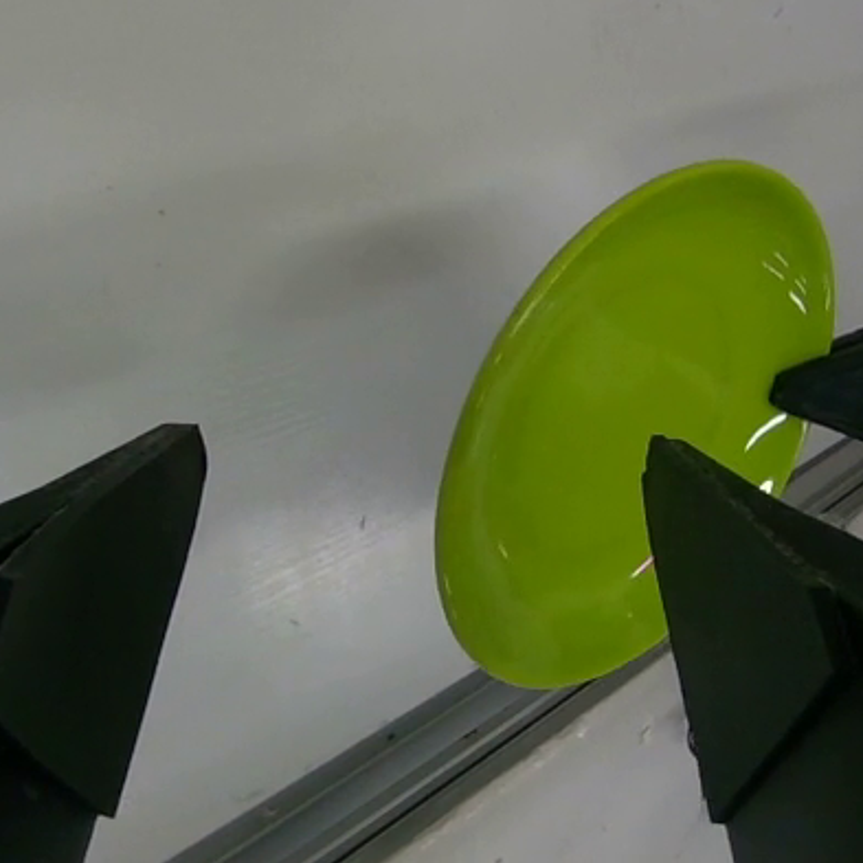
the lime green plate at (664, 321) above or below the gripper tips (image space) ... Above.
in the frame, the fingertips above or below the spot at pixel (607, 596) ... Above.
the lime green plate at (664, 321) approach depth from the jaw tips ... 8 cm.
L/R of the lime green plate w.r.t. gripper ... Right.
